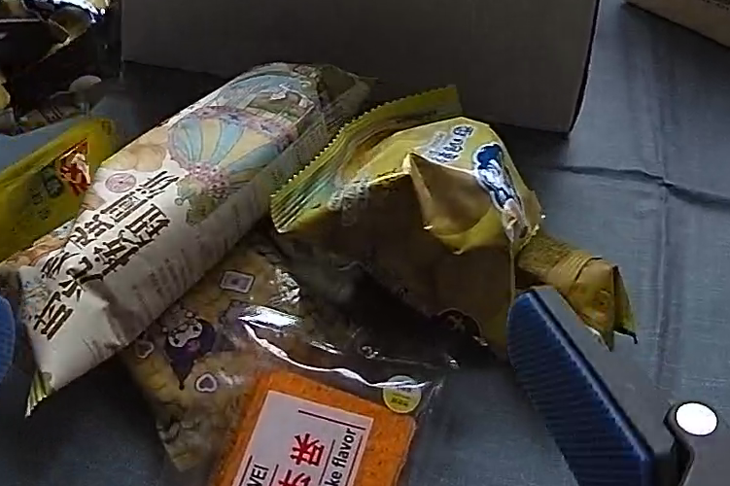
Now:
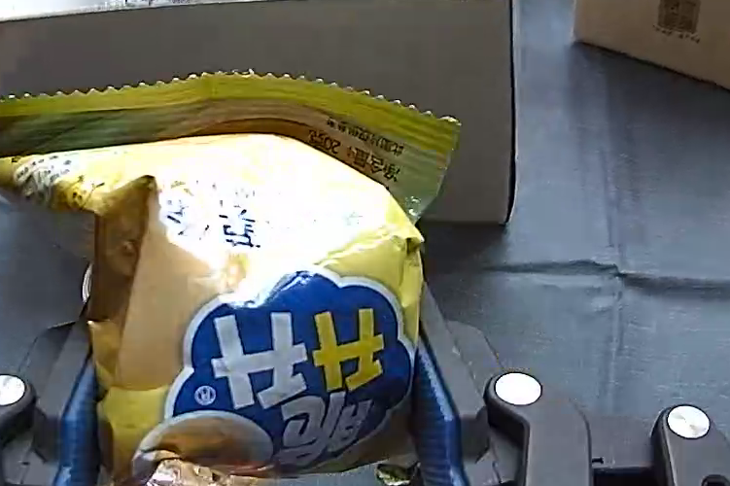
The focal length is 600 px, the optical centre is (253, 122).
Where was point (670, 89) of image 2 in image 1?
[703, 51]
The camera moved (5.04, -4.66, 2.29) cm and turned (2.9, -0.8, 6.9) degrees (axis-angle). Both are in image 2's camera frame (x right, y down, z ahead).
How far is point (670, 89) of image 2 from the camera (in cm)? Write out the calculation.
Same point in image 1: (703, 51)
Lens distortion: too large to triangulate
Depth ≈ 27.9 cm
